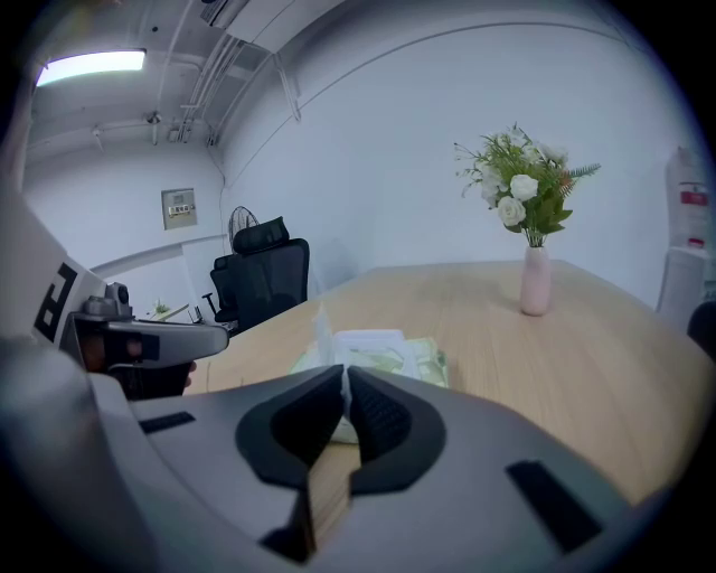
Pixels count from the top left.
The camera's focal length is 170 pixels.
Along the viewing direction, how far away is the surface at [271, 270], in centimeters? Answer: Looks like 86 cm.
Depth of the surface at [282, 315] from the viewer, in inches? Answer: It's roughly 19 in from the lens.
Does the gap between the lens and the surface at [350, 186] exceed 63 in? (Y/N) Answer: N
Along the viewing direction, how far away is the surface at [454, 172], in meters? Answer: Maybe 0.64 m.
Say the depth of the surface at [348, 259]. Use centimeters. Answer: About 113 cm.
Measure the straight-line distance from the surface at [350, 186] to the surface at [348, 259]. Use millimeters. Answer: Around 469 mm.
